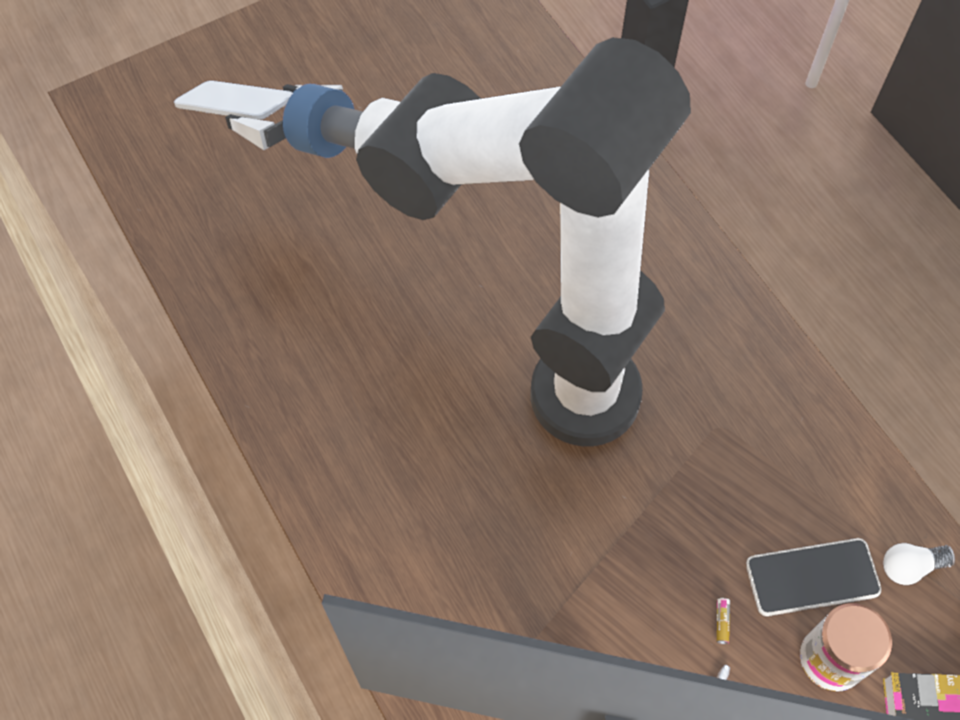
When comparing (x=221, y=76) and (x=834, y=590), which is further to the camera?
(x=221, y=76)

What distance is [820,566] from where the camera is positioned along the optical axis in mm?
1426

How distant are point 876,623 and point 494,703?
0.436m

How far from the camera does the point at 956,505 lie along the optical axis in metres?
2.421

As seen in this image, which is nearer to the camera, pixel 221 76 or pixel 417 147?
pixel 417 147

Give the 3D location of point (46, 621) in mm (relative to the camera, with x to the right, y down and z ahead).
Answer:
(-839, 506, 2324)

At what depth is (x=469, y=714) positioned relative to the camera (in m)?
1.362

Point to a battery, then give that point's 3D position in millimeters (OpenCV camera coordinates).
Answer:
(723, 621), at (282, 303, 1392)

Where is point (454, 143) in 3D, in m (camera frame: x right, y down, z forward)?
(-0.025, -0.213, 1.184)

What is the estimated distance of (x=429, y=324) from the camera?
158.5cm

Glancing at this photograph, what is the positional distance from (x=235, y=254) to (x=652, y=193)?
0.582 metres

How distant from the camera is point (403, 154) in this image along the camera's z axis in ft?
4.028

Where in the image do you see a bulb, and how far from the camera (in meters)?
[915, 561], 1.389 meters

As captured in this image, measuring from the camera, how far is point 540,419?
1.505 metres

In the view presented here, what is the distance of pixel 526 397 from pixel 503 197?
1.009 ft

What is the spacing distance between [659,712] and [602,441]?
0.498 m

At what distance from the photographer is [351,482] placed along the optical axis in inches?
58.53

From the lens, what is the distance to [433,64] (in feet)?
5.834

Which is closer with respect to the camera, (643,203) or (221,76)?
(643,203)
